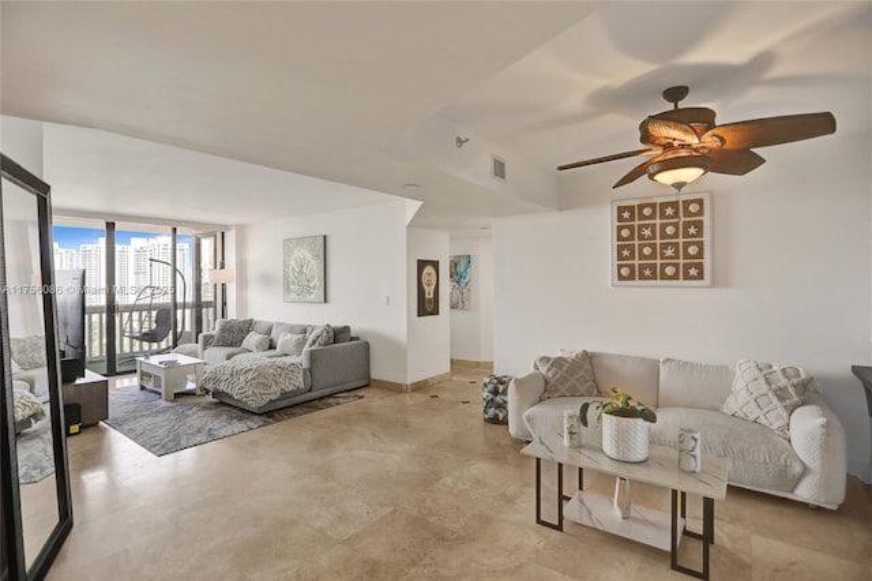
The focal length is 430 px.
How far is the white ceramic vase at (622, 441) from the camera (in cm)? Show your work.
Edge pixels: (624, 417), (624, 462)
Actual size ~ 23.9 cm
Size in pixels = 462 - 417 = 45 px
Distance = focal length * actual size / size in pixels = 430 * 23.9 / 45 = 228.4 cm
